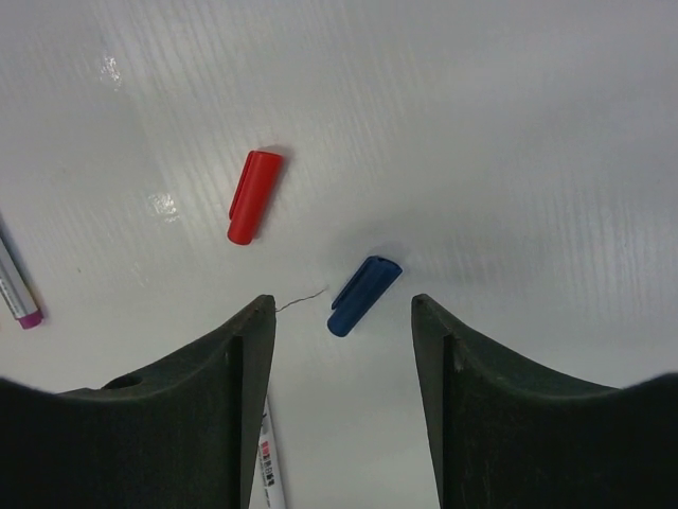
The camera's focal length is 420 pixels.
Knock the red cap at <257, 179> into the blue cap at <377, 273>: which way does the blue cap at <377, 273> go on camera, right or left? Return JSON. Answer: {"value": "right"}
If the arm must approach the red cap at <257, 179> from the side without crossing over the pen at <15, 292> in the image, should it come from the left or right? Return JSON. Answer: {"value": "right"}
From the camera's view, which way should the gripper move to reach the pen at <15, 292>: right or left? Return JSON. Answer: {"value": "left"}
